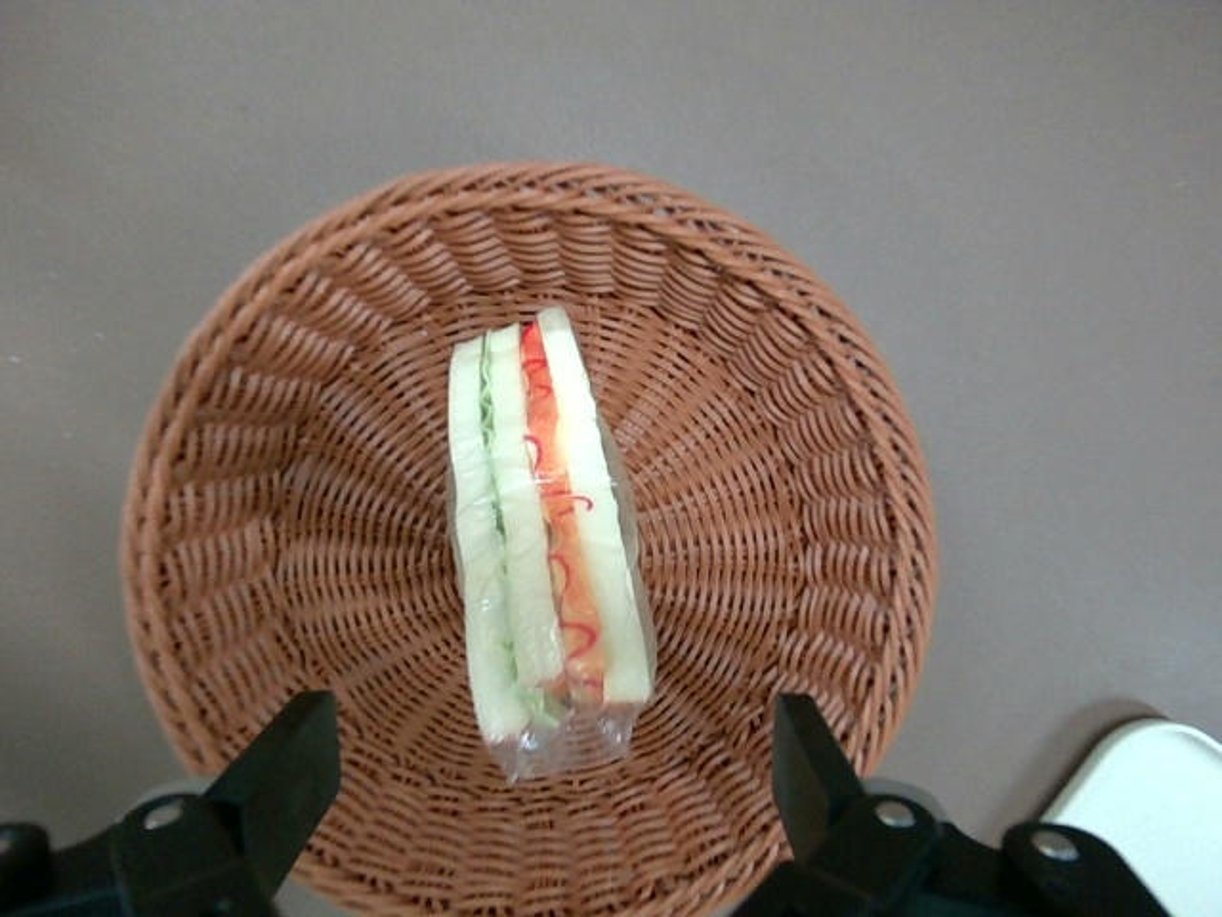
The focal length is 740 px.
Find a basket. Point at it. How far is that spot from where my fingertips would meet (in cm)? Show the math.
Where the fingertips would meet: at (561, 706), depth ≈ 16.3 cm
Basket: at (291, 564), depth ≈ 30.6 cm
Ahead = object depth − fingertip depth = 30.6 − 16.3 = 14.3 cm
Right of the fingertips ≈ -12.3 cm
Down from the fingertips ≈ -1.3 cm
Total distance = √(ahead² + right² + down²) = √(14.3² + (-12.3)² + (-1.3)²) = 18.9 cm
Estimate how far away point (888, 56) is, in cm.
30.4
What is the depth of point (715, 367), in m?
0.304
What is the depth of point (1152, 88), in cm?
30.9
